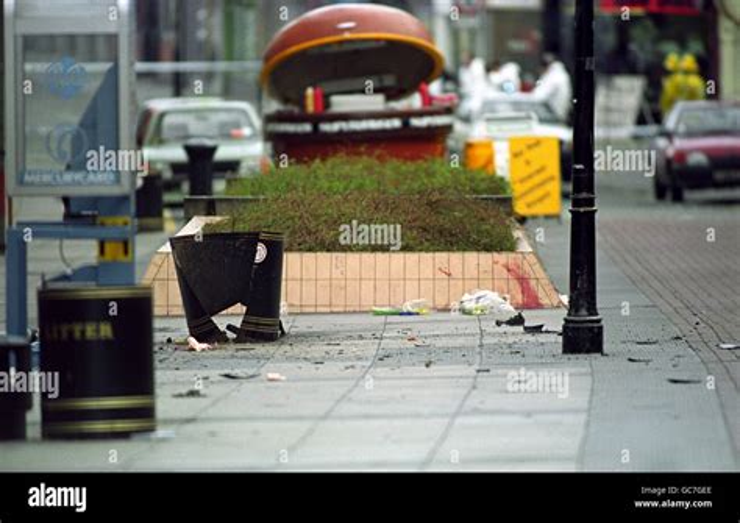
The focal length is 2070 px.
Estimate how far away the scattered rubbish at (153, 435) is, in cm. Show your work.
Endpoints: (131, 436), (175, 436)
True size ~ 21.9 cm
Apparent size = 175 - 131 = 44 px
Distance from the camera = focal length * true size / apparent size = 2070 * 21.9 / 44 = 1030.3 cm
